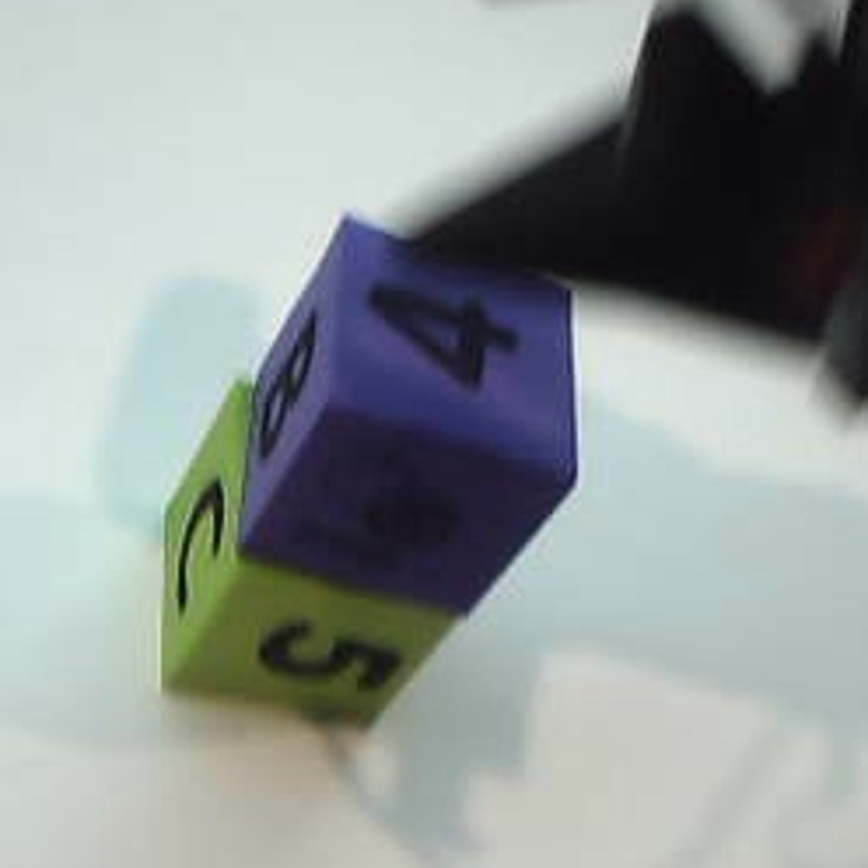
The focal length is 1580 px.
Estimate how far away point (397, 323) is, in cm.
29.3
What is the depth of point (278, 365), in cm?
32.2
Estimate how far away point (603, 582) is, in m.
0.42
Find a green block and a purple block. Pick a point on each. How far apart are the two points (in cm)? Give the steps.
Green block: pixel (250, 628), depth: about 32.5 cm
Purple block: pixel (414, 386), depth: about 28.6 cm
Gap across the image: about 5.8 cm
Depth gap = 32.5 - 28.6 = 3.9 cm
Total distance = sqrt(gap across the image^2 + depth gap^2) = sqrt(5.8^2 + 3.9^2) = 7.0 cm
